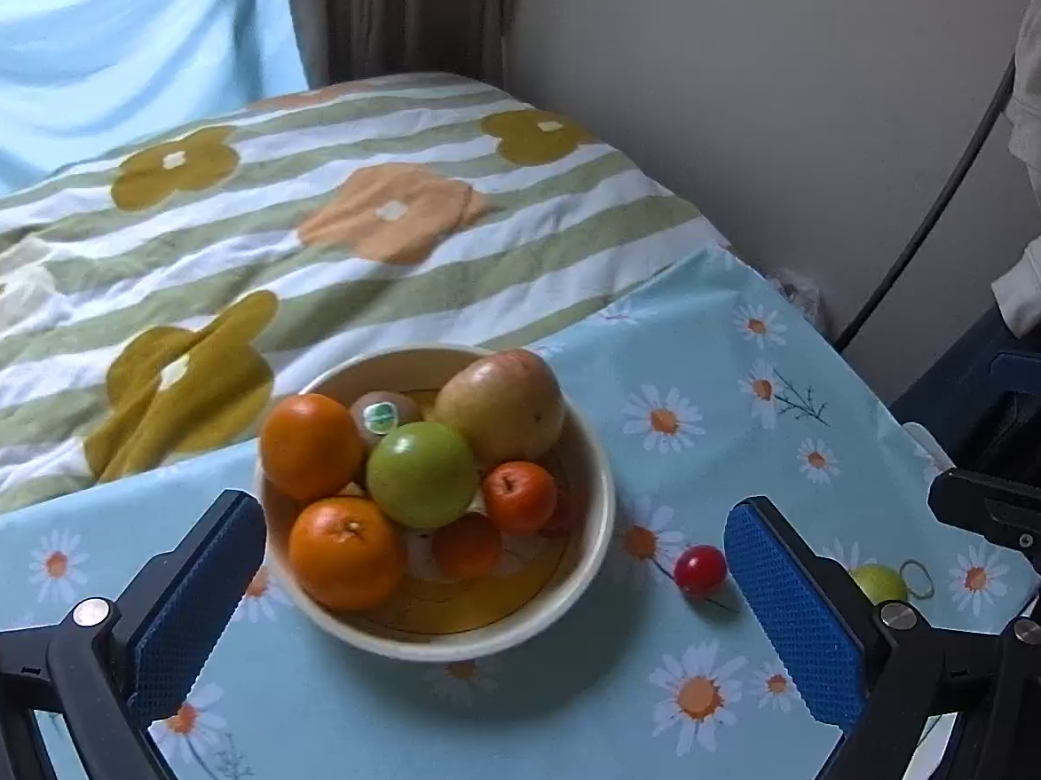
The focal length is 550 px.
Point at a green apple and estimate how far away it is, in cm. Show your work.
Pixel: (420, 468)
Opposite edges: (385, 436), (462, 513)
Size in pixels = √((462 − 385)² + (513 − 436)²) = 109 px
Real size ≈ 5.3 cm
Depth = focal length × real size / size in pixels = 550 × 5.3 / 109 = 26.7 cm
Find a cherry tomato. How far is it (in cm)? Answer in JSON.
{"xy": [701, 568], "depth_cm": 26.9}
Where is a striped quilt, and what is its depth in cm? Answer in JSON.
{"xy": [99, 324], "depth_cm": 61.5}
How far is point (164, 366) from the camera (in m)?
0.571
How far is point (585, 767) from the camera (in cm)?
21.0
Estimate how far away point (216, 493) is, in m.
0.298
